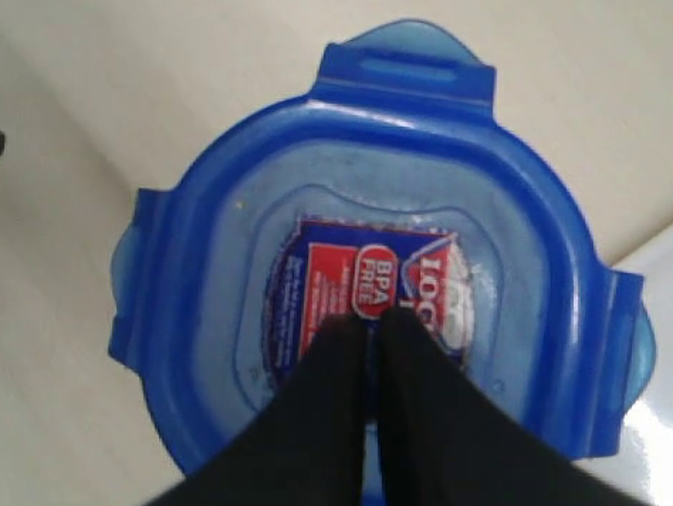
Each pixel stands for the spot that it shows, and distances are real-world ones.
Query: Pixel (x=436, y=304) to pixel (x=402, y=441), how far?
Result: 4.1 centimeters
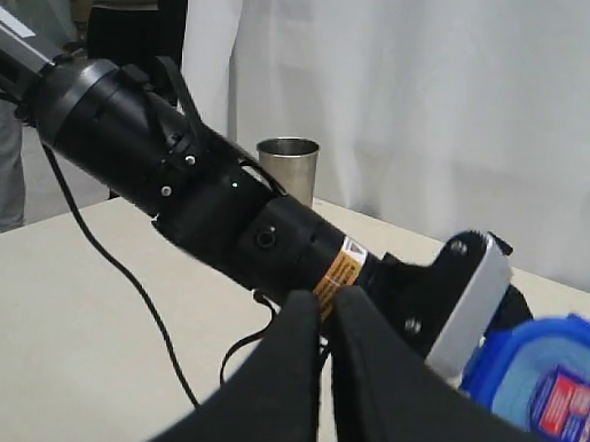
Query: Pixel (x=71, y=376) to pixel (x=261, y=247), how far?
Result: 36.2 centimeters
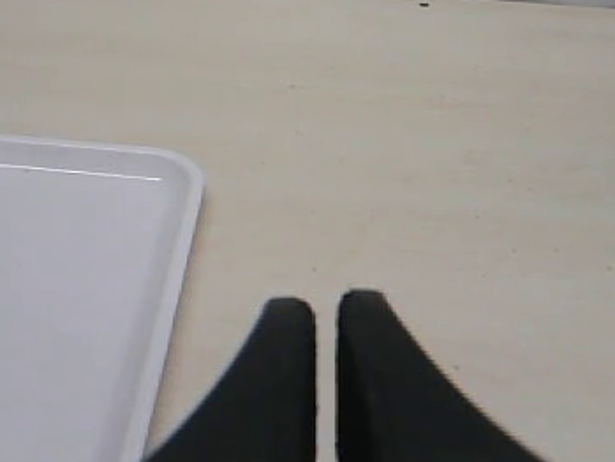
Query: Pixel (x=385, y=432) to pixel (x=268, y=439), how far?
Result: 1.1 centimeters
